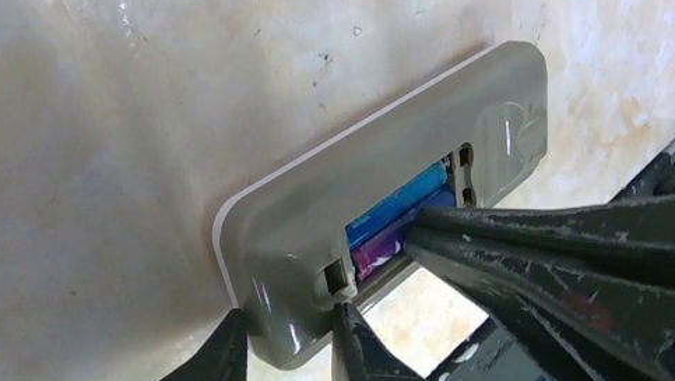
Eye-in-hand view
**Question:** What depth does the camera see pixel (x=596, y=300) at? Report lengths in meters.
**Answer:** ~0.115 m

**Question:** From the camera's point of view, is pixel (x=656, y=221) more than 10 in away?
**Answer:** no

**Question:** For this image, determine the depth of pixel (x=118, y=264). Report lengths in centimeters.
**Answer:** ~12.7 cm

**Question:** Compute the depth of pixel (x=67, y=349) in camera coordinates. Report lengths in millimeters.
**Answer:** ~122 mm

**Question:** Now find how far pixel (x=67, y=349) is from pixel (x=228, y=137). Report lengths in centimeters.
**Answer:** ~6.0 cm

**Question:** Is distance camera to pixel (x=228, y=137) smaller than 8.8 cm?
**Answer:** no

